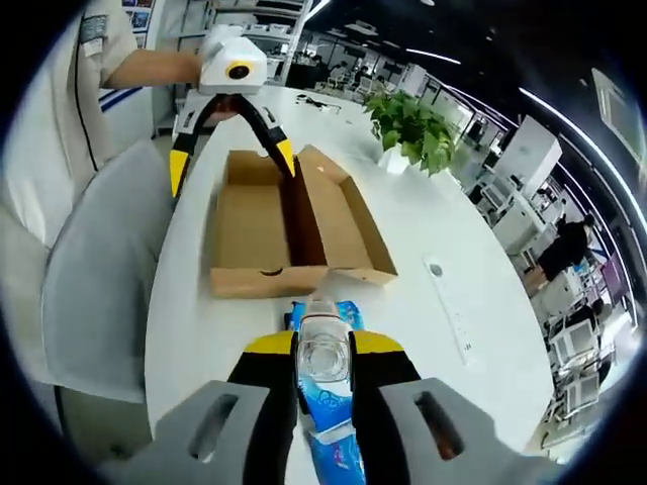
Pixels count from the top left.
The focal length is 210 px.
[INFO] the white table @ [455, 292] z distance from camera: 447 millimetres
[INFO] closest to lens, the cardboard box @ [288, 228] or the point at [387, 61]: the cardboard box @ [288, 228]
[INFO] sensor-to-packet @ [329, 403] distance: 208 millimetres
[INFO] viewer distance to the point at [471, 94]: 3665 millimetres
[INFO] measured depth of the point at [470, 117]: 3947 millimetres
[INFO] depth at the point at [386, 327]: 340 millimetres
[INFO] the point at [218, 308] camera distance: 279 millimetres
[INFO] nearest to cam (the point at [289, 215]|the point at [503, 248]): the point at [289, 215]
